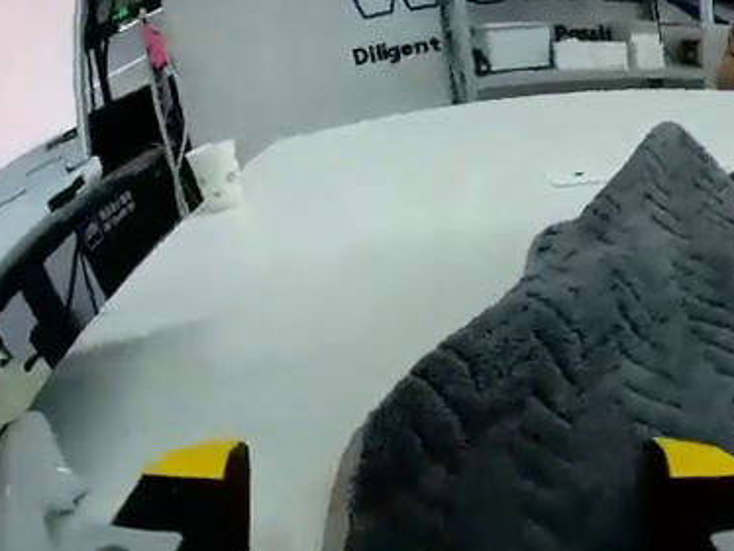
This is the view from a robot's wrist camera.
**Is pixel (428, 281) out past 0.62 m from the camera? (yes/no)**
No.

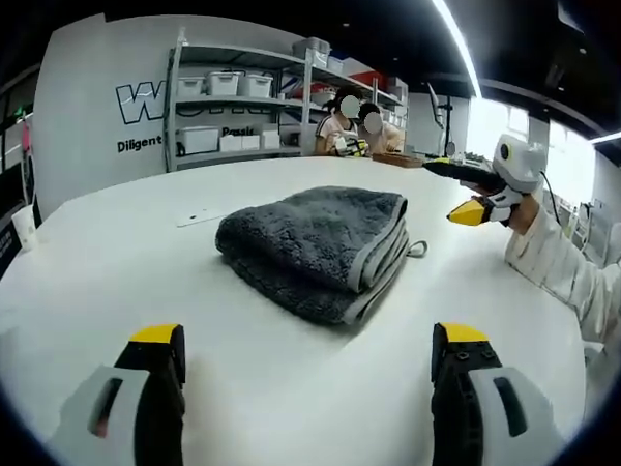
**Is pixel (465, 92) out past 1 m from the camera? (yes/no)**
Yes.

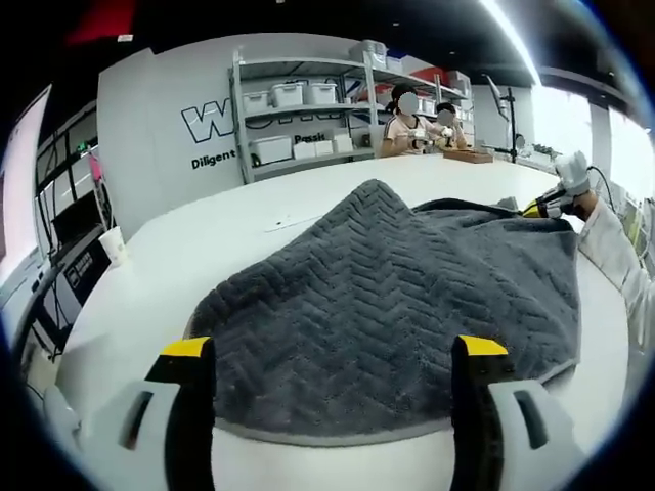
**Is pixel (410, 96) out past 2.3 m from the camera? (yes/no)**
No.

